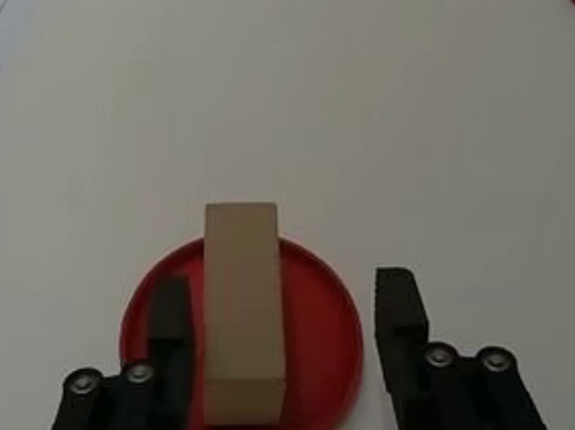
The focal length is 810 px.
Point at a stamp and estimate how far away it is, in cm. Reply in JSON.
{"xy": [243, 312], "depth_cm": 19.3}
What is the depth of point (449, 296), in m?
0.238
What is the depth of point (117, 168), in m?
0.260
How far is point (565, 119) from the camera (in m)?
0.280
